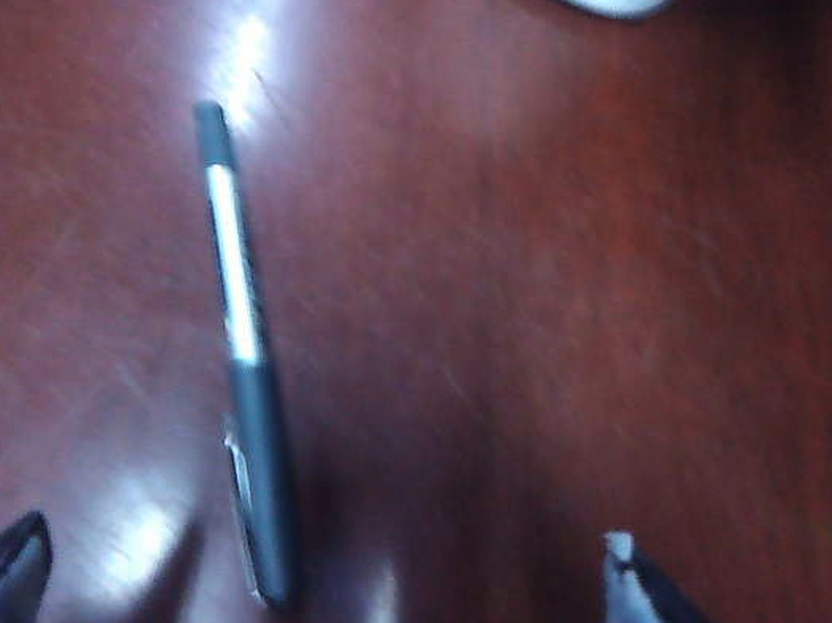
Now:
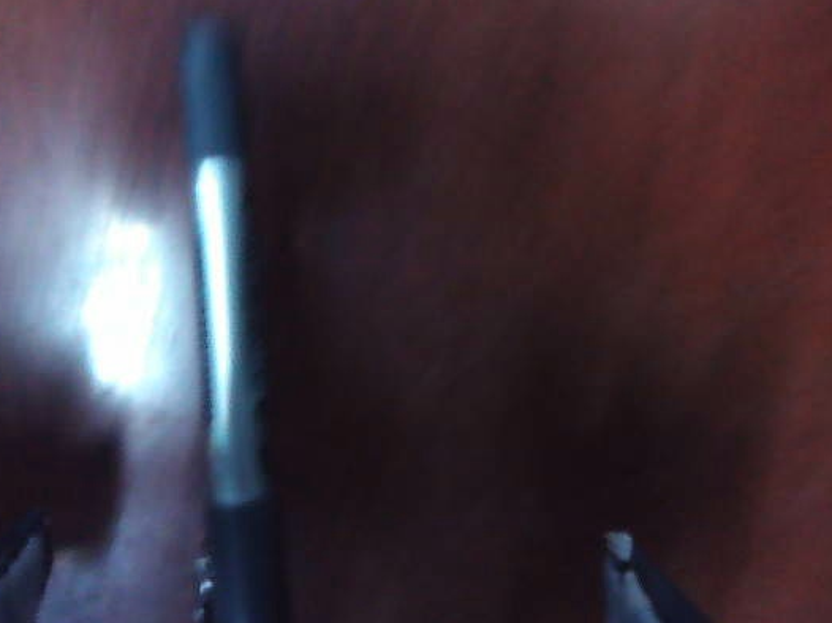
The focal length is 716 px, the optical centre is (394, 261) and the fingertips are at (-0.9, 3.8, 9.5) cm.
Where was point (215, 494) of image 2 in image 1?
[235, 363]
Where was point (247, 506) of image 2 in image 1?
[256, 367]
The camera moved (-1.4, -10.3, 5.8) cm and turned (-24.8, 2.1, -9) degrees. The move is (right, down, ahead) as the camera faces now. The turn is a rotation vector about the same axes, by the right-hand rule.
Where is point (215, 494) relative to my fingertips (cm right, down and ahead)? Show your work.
In image 1: (235, 363)
Lens distortion: small
Without the rotation = (235, 363) rotated by (24.8, -2.1, 9) degrees = (210, 17)
Parallax in y = 17 - 494 = -477 px
Pixels from centre = 17 - 261 = -244 px
Depth = (focal length × move down - pixels from centre × move ahead) / parallax = (716 × (-10.3) - (-244) × 5.8) / (-477) = (-7374.8 - (-1415.2)) / (-477) = -5959.6 / (-477) = 12.5 cm
Right of the camera = (x - centre x) × depth / focal length = (215 - 394) × 12.5 / 716 = -3.1 cm
Down from the camera = (y - centre y) × depth / focal length = (494 - 261) × 12.5 / 716 = 4.1 cm
Offset = (right, down, depth) - fingertips = (-3.1, 4.1, 12.5) - (-0.9, 3.8, 9.5) = (-2.2, 0.3, 3.0) cm
Between the fingers? no
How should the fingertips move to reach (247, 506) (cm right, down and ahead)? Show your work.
In image 1: (256, 367)
Lens distortion: small
Without the rotation = (256, 367) rotated by (24.8, -2.1, 9) degrees = (232, 25)
Parallax in y = 25 - 506 = -481 px
Pixels from centre = 25 - 261 = -236 px
Depth = (focal length × move down - pixels from centre × move ahead) / parallax = (716 × (-10.3) - (-236) × 5.8) / (-481) = (-7374.8 - (-1368.8)) / (-481) = -6006 / (-481) = 12.5 cm
Right of the camera = (x - centre x) × depth / focal length = (247 - 394) × 12.5 / 716 = -2.6 cm
Down from the camera = (y - centre y) × depth / focal length = (506 - 261) × 12.5 / 716 = 4.3 cm
Offset = (right, down, depth) - fingertips = (-2.6, 4.3, 12.5) - (-0.9, 3.8, 9.5) = (-1.7, 0.5, 3.0) cm
Between the fingers? no
